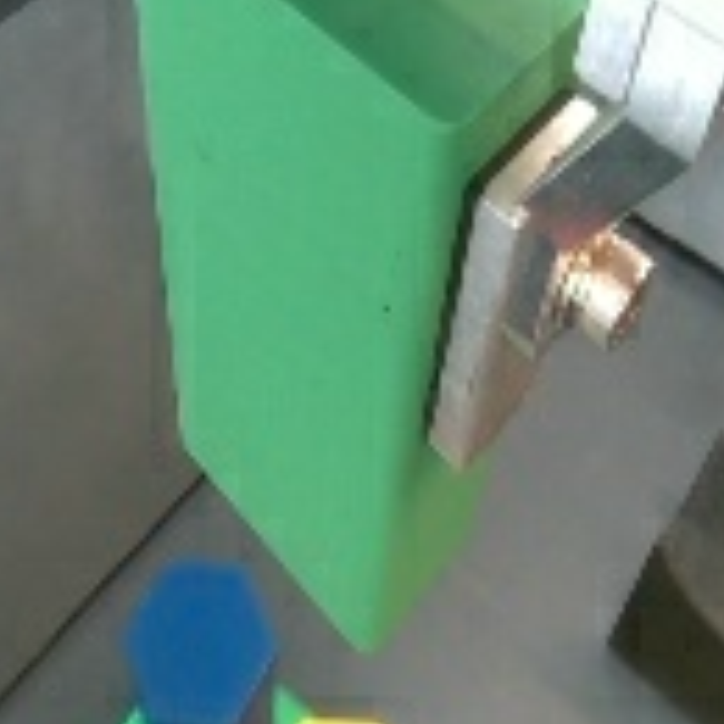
From the surface at (208, 554), how far is the surface at (426, 604)? No need to be exact.
Looks like 5 in.
From the surface at (721, 492), how far is the surface at (119, 481)? No need to be exact.
Looks like 13 in.
From the surface at (504, 481), how far is the surface at (258, 420)? No need to be exact.
Looks like 14 in.
So how far away from us is the surface at (426, 604) in this picture? No need to be exact.
18 in, roughly.
What distance separates the surface at (504, 175) from the camera? No need to be exact.
It's 5 in away.
For this image, is the surface at (504, 481) less than 9 in away from the camera? Write 1 for yes and 0 for no.
0
Is the surface at (119, 481) nearer to the camera than the surface at (258, 420), or the other way round?
I'd say the surface at (258, 420).
Camera distance of the surface at (208, 554)? No need to be exact.
Maybe 18 in.
